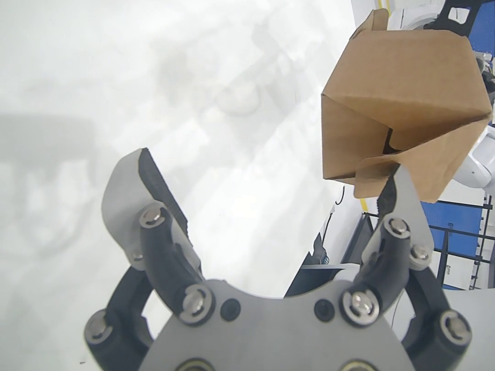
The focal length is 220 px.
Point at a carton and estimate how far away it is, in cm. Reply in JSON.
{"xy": [406, 98], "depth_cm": 10.7}
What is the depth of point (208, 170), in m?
0.273
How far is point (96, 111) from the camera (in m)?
0.182
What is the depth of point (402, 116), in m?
0.113
